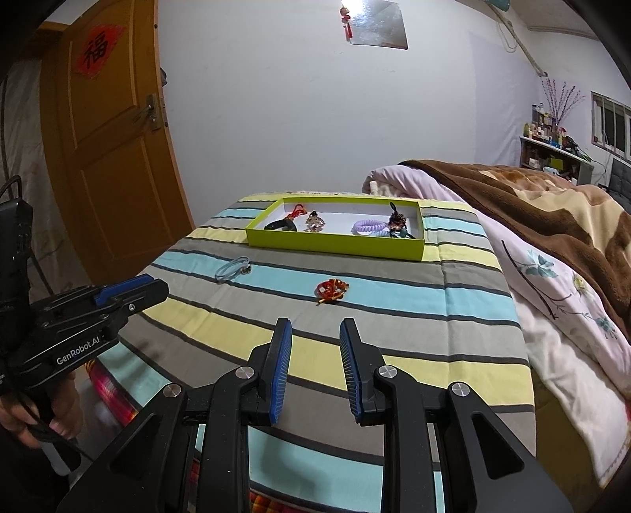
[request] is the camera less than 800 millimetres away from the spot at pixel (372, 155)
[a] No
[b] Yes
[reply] a
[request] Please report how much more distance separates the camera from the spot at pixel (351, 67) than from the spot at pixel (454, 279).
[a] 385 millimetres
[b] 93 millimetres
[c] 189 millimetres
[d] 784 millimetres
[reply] d
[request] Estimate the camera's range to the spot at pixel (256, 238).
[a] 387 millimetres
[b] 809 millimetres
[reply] a
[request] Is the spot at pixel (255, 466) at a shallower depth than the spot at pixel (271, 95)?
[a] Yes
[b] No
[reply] a
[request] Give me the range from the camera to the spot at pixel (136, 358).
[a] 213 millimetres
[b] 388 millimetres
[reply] a
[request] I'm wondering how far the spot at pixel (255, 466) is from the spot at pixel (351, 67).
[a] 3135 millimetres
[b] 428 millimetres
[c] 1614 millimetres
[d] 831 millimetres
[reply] c
